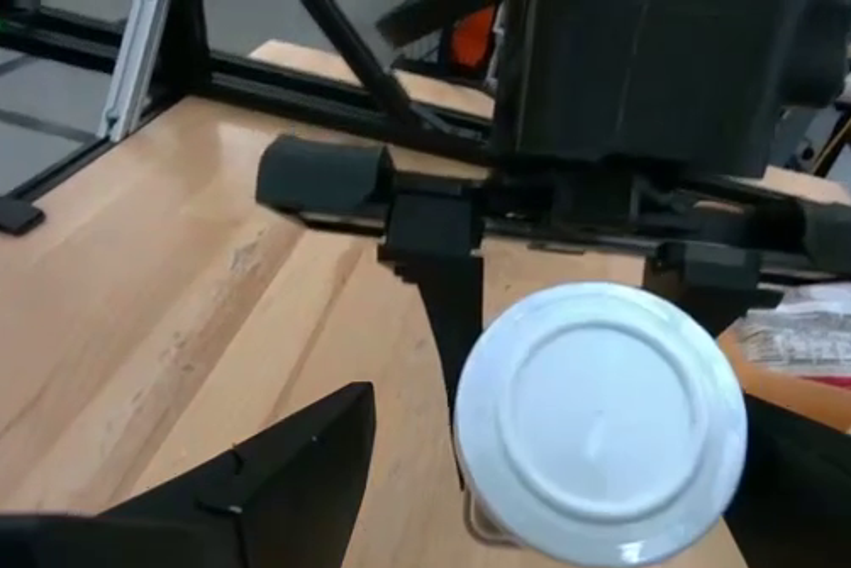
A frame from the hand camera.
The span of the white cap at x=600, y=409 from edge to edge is 4.1 centimetres.
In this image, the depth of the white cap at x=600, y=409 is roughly 7.7 centimetres.
